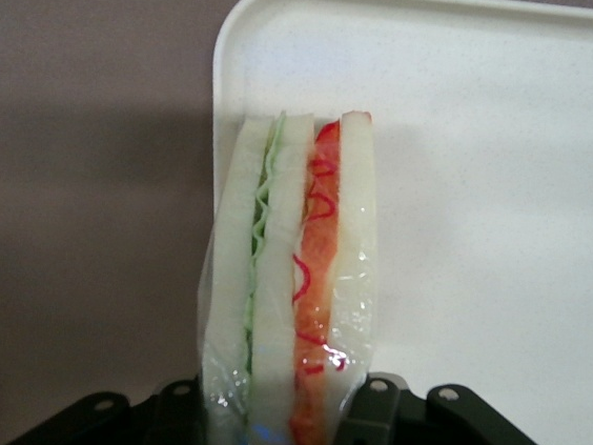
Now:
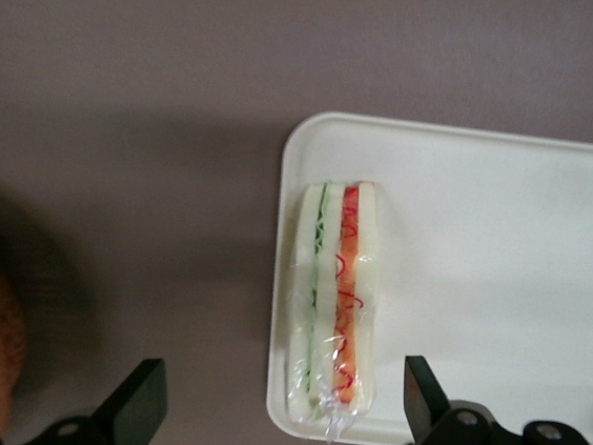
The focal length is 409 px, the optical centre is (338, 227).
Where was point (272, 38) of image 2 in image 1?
out of view
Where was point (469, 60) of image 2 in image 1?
out of view
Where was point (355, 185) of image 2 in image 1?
[335, 120]
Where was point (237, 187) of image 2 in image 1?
[144, 132]
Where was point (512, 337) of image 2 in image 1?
[567, 340]
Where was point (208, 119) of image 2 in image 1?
[85, 15]
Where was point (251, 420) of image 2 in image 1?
out of view
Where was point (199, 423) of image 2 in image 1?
out of view
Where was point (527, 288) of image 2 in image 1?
[590, 269]
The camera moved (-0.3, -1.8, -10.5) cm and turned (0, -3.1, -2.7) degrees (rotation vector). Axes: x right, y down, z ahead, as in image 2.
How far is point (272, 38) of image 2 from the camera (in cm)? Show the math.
Match in image 1: out of view, so can't triangulate
Depth by eye ≈ 26.2 cm
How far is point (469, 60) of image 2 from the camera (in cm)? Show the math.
Match in image 1: out of view, so can't triangulate
Depth by eye ≈ 26.2 cm
